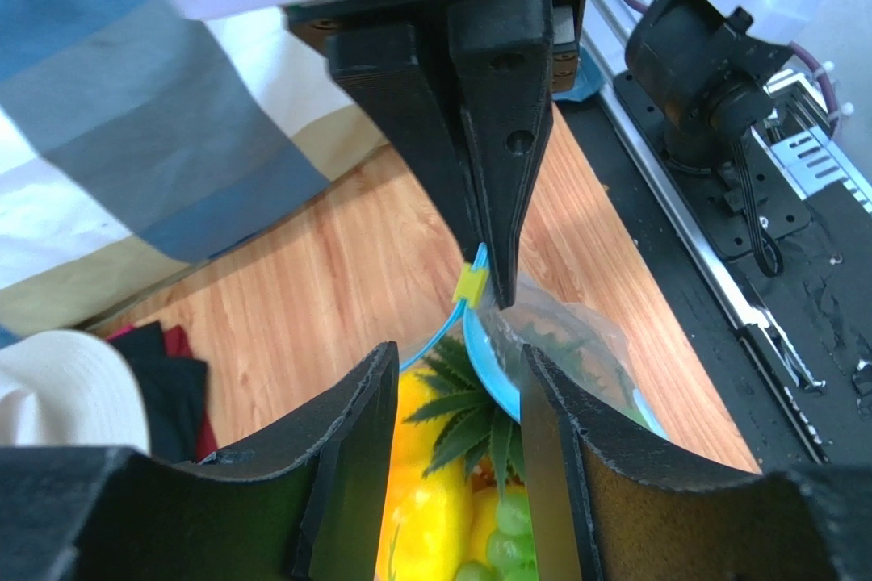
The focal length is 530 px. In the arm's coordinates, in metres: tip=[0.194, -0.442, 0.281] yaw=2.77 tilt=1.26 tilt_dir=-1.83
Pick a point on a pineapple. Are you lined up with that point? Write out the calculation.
Pineapple: pixel (481, 434)
Where the gripper would land if lowered vertically: (491, 385)
Error right in the picture: about -0.025 m
Error up in the picture: about -0.009 m
Picture right, in the arm's axes = (cos(yaw), sin(yaw)) = (cos(2.77), sin(2.77)) = (-0.932, 0.363)
Picture up, in the arm's axes = (-sin(yaw), cos(yaw)) = (-0.363, -0.932)
Move = error right * picture right + error up * picture up = -0.025 * (-0.932, 0.363) + (-0.009) * (-0.363, -0.932) = (0.027, -0.001) m
New position = tip + move = (0.194, -0.442) + (0.027, -0.001) = (0.221, -0.443) m
Length of the move = sqrt(0.027^2 + (-0.001)^2) = 0.027 m
Lined up (within 0.02 m)? 0.027 >= 0.02, so no
